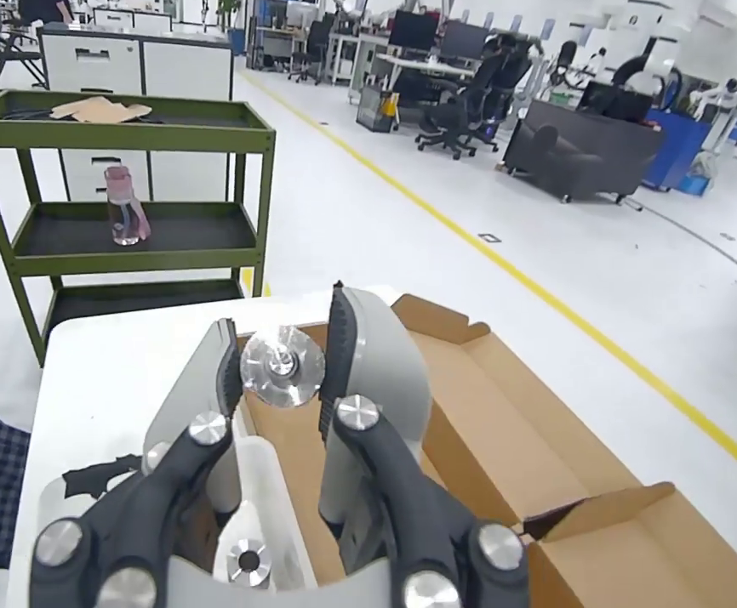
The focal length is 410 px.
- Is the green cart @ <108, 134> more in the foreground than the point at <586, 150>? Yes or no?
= Yes.
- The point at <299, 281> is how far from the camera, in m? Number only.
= 1.864
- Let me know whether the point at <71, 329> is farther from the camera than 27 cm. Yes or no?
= Yes.
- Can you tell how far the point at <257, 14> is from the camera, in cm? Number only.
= 515.2
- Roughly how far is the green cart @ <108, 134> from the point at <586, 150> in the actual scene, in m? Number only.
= 3.584
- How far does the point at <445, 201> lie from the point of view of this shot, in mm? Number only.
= 3065
